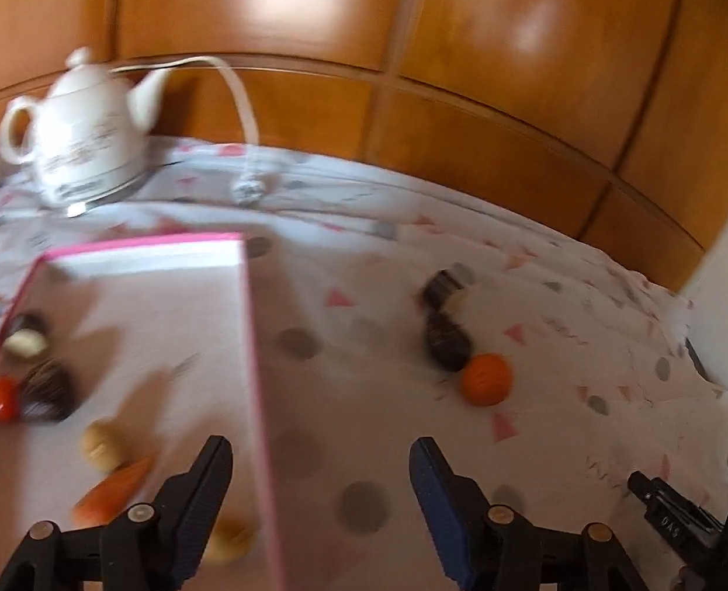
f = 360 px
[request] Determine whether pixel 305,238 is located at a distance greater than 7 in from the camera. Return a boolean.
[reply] True
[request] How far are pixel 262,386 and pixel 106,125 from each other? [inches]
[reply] 13.0 in
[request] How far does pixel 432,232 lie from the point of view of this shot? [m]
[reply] 0.385 m
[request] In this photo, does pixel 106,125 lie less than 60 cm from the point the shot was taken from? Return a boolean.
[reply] True
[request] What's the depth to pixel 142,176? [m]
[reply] 0.370 m
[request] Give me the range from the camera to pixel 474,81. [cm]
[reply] 39.7 cm
